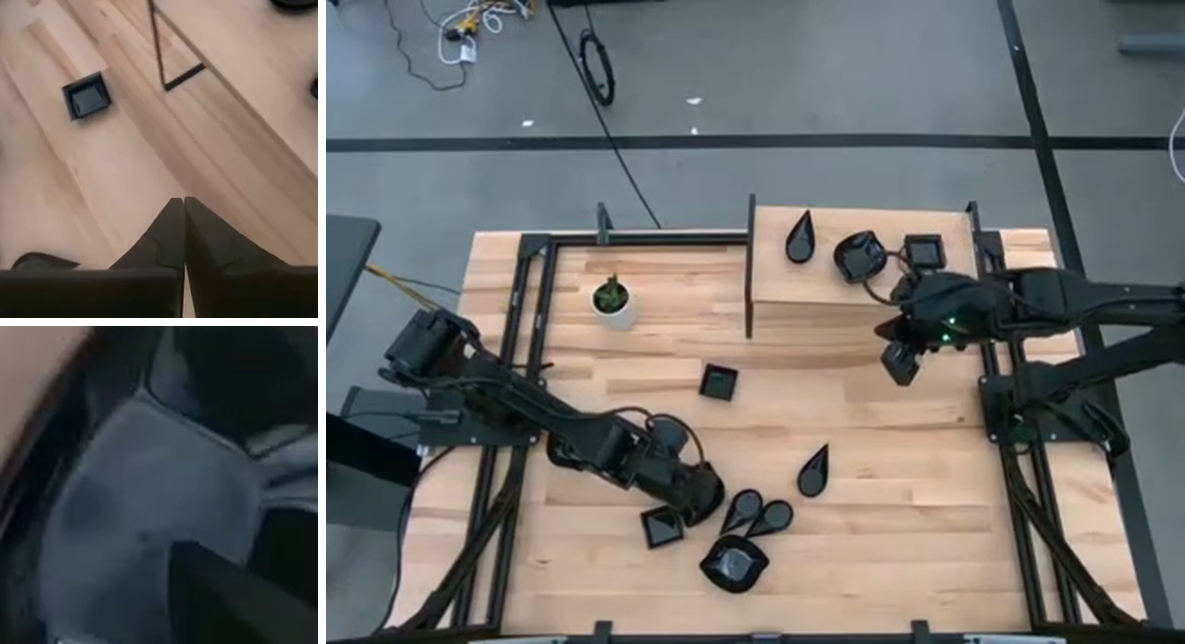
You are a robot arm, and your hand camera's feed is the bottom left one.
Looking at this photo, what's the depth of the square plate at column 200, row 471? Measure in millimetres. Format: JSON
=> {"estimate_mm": 107}
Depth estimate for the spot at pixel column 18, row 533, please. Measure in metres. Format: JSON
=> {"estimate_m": 0.099}
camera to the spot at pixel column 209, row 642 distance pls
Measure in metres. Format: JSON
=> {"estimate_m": 0.090}
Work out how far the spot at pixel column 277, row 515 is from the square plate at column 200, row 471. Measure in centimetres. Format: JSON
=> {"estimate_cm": 1.6}
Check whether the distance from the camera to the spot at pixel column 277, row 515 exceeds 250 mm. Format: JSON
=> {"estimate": false}
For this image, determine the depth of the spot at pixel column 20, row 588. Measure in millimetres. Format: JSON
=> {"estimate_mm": 97}
